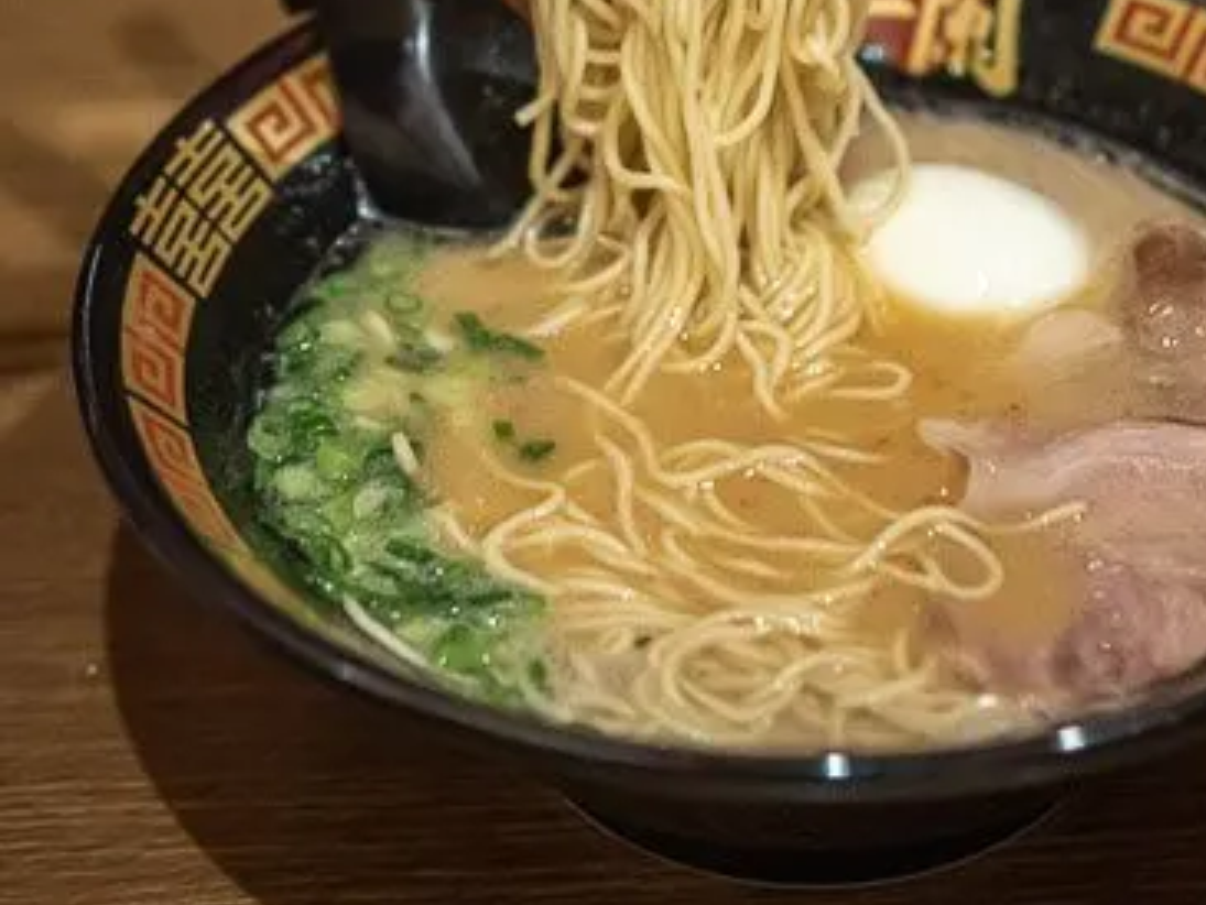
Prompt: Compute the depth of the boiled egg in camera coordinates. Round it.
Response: 58 centimeters.

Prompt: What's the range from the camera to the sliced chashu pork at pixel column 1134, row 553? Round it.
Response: 51 centimeters.

